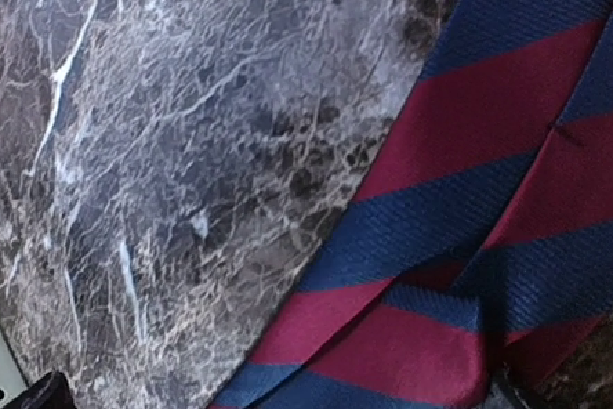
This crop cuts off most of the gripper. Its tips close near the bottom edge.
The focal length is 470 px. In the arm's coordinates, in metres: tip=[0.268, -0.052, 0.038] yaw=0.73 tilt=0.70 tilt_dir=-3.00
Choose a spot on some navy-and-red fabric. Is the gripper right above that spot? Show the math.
Navy-and-red fabric: at (559, 131)
Going straight down, the gripper lands at: (329, 365)
Offset right in the image ≈ 0.051 m
Offset up in the image ≈ 0.059 m
Image right, in the arm's axes = (cos(yaw), sin(yaw)) = (cos(0.73), sin(0.73)) = (0.745, 0.667)
Image up, in the arm's axes = (-sin(yaw), cos(yaw)) = (-0.667, 0.745)
Move = offset right × image right + offset up × image up = 0.051 × (0.745, 0.667) + 0.059 × (-0.667, 0.745) = (-0.001, 0.078) m
Goal = tip + move = (0.268, -0.052) + (-0.001, 0.078) = (0.267, 0.026) m
Distance to move = √((-0.001)² + 0.078²) = 0.078 m
Lined up (within 0.02 m)? 0.078 ≥ 0.02, so no
